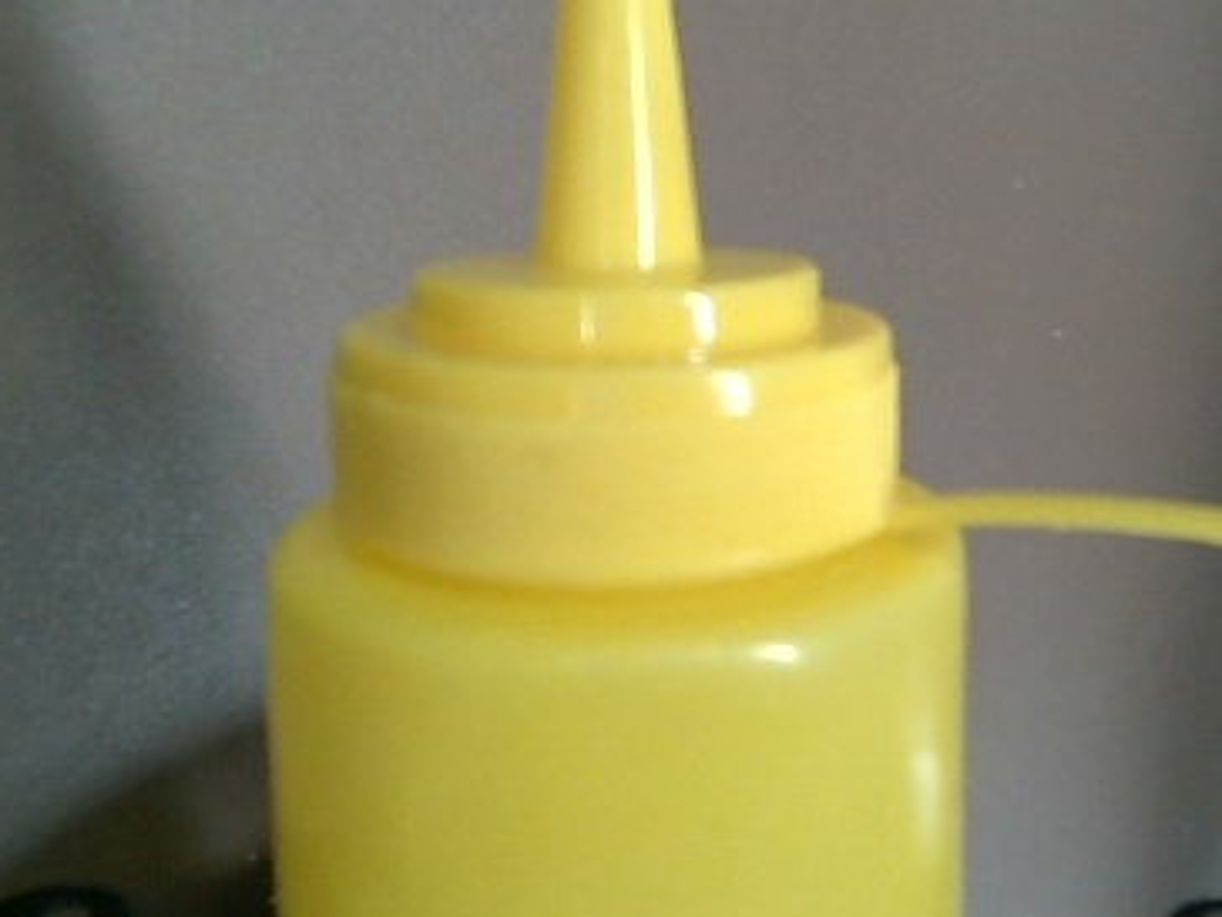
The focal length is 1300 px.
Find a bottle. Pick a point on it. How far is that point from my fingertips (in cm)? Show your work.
Where the fingertips would meet: pixel (688, 855), depth: about 16.4 cm
Bottle: pixel (612, 703), depth: about 7.9 cm
Forward = object depth - fingertip depth = 7.9 - 16.4 = -8.5 cm
Right of the fingertips: about 0.1 cm
Down from the fingertips: about -4.0 cm
Total distance = sqrt(forward^2 + right^2 + down^2) = sqrt((-8.5)^2 + 0.1^2 + (-4.0)^2) = 9.4 cm
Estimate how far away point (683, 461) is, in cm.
8.2
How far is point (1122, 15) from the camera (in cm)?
29.2
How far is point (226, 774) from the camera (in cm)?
19.3
